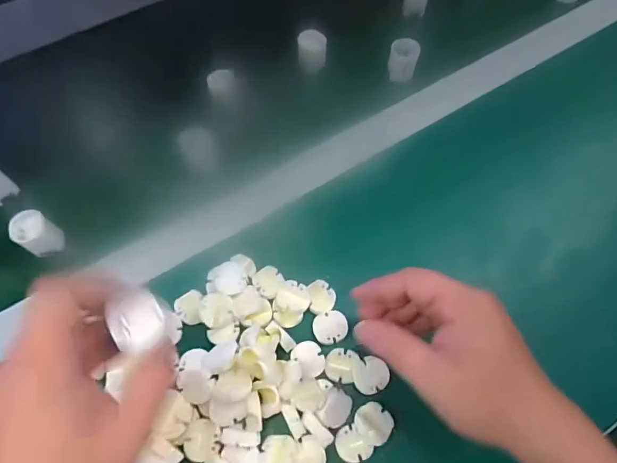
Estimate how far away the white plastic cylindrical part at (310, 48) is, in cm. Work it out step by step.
Opposite edges: (312, 29), (312, 73)
Real size ≈ 4.9 cm
Size in the image = 73 − 29 = 44 px
Focal length ≈ 430 px
Depth = focal length × real size / size in the image = 430 × 4.9 / 44 = 47.9 cm
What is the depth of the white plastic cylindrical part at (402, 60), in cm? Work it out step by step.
Opposite edges: (407, 37), (399, 82)
Real size ≈ 4.9 cm
Size in the image = √((407 − 399)² + (82 − 37)²) = 46 px
Depth = focal length × real size / size in the image = 430 × 4.9 / 46 = 45.8 cm
